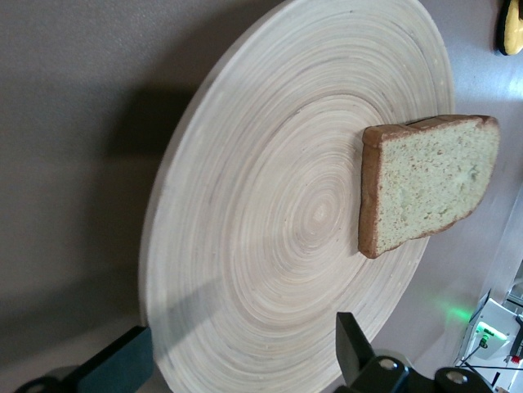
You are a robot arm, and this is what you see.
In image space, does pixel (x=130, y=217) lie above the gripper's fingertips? Yes.
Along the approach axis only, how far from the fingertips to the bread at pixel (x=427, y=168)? 10.2 cm in the pointing direction.
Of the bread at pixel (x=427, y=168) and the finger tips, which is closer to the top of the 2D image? The bread at pixel (x=427, y=168) is nearer the top of the 2D image than the finger tips.
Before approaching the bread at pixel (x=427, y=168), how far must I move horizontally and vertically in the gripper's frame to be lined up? Aligning the claw with the bread at pixel (x=427, y=168) in the gripper's frame takes 14.4 cm to the right and 8.0 cm up.
